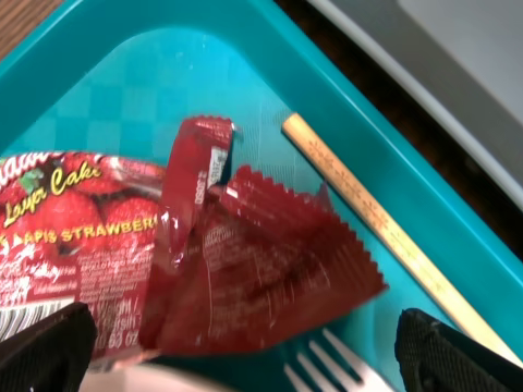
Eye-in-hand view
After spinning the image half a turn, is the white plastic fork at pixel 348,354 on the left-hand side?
Yes
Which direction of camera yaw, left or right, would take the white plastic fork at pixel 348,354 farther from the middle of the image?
Left
